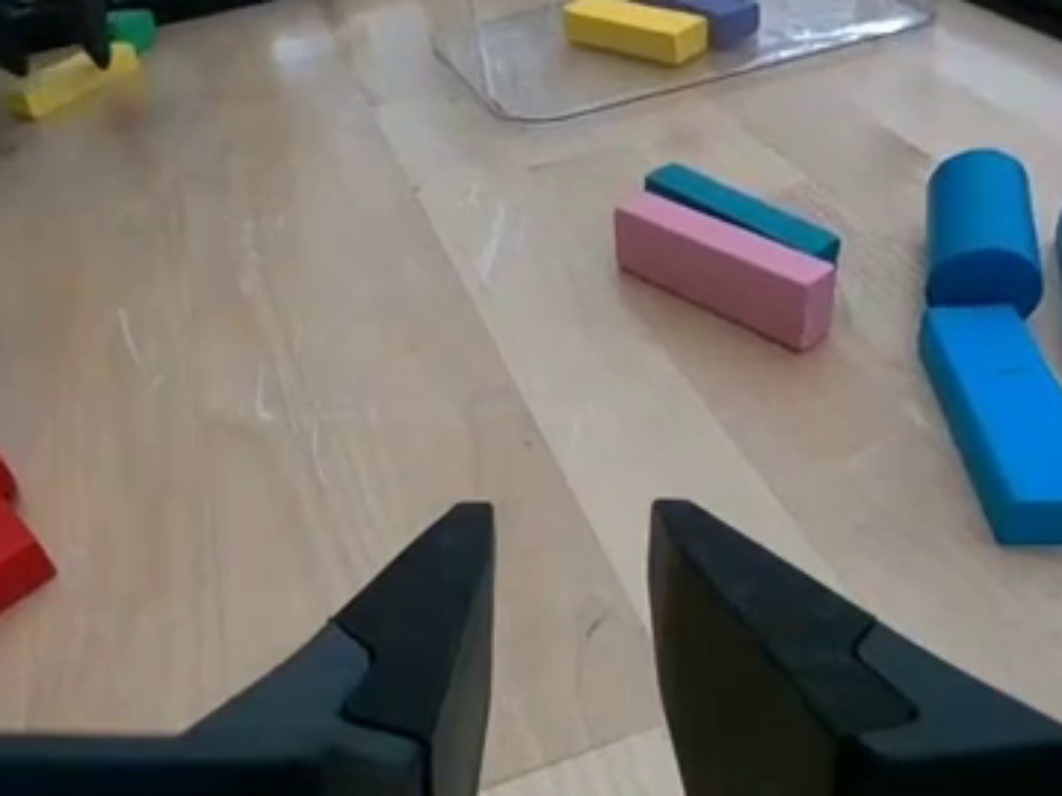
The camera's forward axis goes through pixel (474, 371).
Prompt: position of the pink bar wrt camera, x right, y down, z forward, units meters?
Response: (0.074, -0.031, 0.292)

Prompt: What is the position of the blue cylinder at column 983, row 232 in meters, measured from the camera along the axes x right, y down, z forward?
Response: (0.143, -0.039, 0.272)

